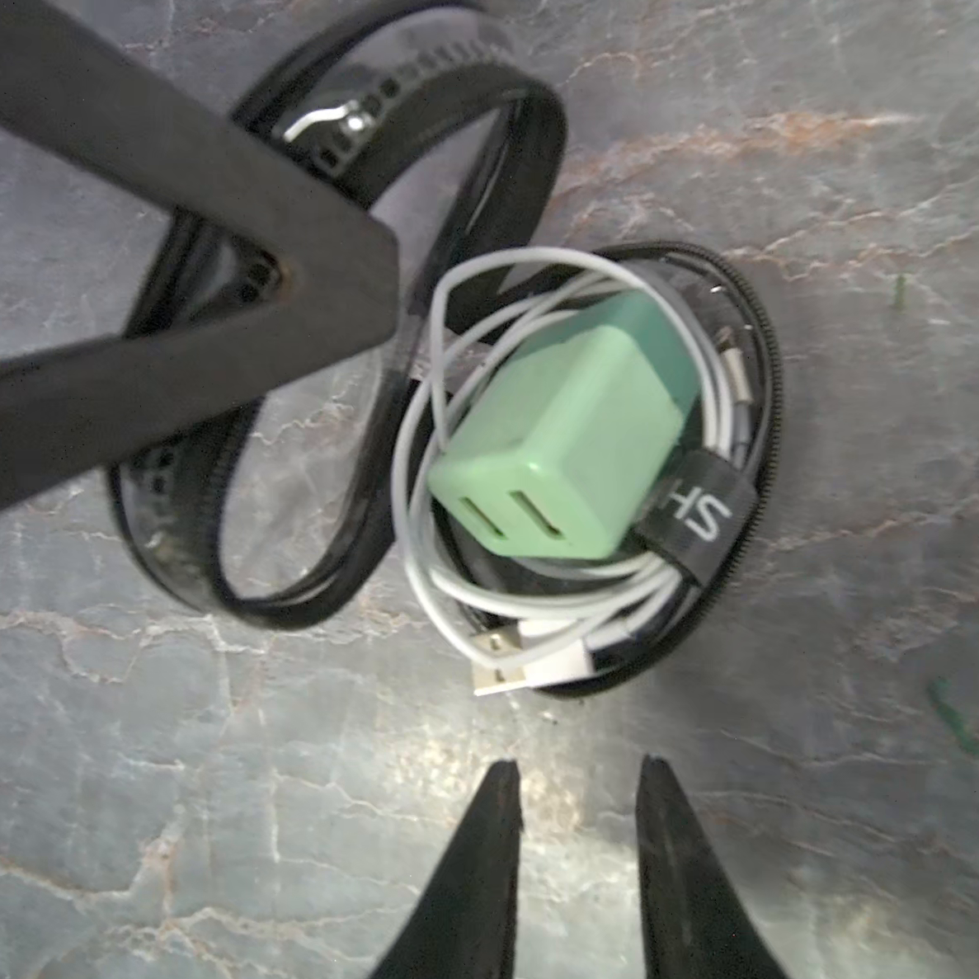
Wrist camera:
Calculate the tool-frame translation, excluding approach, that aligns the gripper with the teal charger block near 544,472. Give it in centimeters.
0.5 centimeters to the left and 4.9 centimeters up
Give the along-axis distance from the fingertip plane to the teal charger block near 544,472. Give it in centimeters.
1.8 centimeters
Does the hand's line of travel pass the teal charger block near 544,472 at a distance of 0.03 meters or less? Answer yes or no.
no
